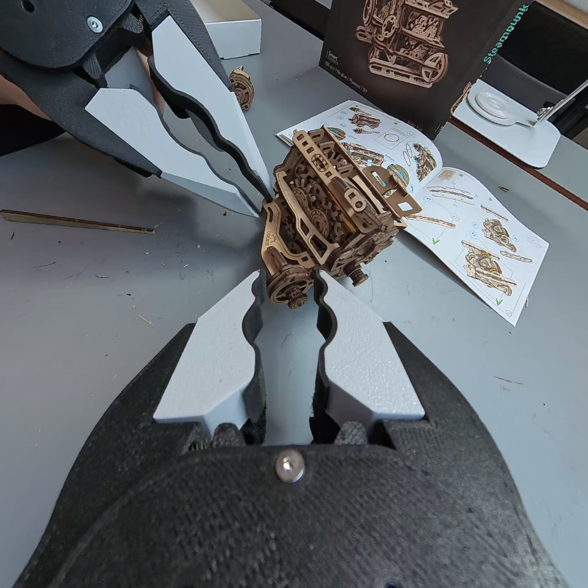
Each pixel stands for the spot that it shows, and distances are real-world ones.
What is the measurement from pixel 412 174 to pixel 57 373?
13.63 inches

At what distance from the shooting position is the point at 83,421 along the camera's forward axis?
5.39 inches

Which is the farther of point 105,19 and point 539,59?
point 539,59

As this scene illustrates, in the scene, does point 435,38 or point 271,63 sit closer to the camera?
point 435,38

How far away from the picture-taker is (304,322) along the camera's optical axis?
0.187 metres

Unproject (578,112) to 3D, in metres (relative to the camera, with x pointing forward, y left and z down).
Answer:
(0.853, -0.984, -0.627)

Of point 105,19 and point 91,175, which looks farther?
point 91,175

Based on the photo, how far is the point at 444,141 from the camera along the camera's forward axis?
1.099ft

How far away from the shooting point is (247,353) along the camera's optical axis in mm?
81

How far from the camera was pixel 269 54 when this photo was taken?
344 mm

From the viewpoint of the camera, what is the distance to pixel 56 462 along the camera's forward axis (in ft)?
0.419

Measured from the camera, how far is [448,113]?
0.967 feet

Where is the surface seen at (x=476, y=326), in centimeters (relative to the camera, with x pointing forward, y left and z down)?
(21.6, -16.0, 2.8)

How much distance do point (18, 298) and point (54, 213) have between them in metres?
0.069

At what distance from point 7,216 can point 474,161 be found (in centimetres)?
48.1

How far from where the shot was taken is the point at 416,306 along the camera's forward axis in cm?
21.3

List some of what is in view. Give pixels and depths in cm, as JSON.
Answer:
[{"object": "round wheel hub", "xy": [288, 288], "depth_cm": 15.0}, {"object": "open instruction booklet", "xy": [461, 222], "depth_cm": 25.7}, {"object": "dark kit box", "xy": [397, 63], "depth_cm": 29.4}]

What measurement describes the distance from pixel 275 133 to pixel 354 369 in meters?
0.285
